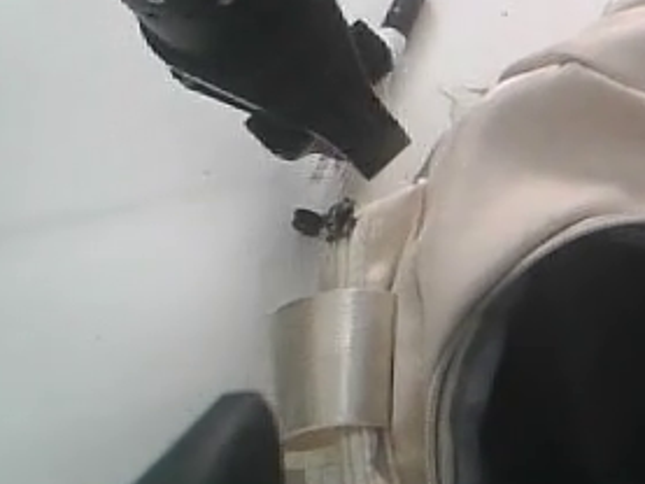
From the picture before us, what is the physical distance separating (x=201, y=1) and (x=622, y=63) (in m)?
0.117

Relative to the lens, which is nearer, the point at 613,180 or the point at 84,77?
the point at 613,180

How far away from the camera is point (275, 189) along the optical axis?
491 mm

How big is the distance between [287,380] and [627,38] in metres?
0.135

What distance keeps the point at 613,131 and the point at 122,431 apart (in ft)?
0.779

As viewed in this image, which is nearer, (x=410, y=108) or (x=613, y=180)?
(x=613, y=180)

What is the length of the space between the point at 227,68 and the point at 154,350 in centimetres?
15.7

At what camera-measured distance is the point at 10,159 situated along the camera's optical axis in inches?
20.02

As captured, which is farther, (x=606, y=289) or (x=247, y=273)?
(x=247, y=273)

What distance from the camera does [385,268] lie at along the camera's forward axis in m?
0.322

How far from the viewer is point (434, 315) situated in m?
0.300

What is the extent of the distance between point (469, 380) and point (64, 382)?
21.5 centimetres

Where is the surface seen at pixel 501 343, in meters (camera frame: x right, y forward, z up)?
(0.047, 0.304, -0.027)

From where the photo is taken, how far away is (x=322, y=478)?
317 mm

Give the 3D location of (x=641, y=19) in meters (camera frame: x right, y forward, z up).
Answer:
(0.092, 0.320, 0.064)

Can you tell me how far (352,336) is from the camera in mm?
315

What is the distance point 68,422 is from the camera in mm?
459

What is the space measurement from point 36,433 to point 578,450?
211 mm

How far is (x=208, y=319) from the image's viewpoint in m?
0.470

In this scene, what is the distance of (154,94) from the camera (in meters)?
0.516

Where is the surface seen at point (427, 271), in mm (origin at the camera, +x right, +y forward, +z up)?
(28, 307, -8)
